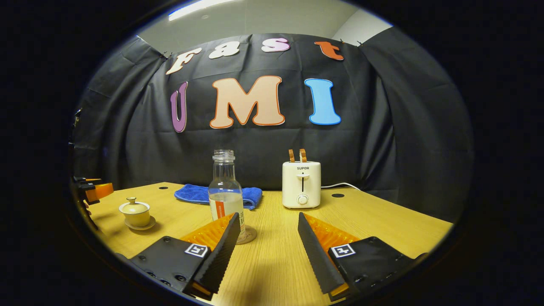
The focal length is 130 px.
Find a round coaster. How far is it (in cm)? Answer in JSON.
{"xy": [250, 230], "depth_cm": 25.9}
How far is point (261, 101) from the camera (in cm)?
62.2
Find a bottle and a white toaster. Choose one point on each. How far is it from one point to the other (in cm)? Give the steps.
Bottle: at (225, 188), depth ≈ 20.4 cm
White toaster: at (301, 173), depth ≈ 38.8 cm
Offset across the image ≈ 15.9 cm
Depth offset = 38.8 − 20.4 = 18.4 cm
Distance = √(offset across the image² + depth offset²) = √(15.9² + 18.4²) = 24.3 cm
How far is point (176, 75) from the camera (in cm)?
67.0
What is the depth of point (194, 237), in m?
0.079
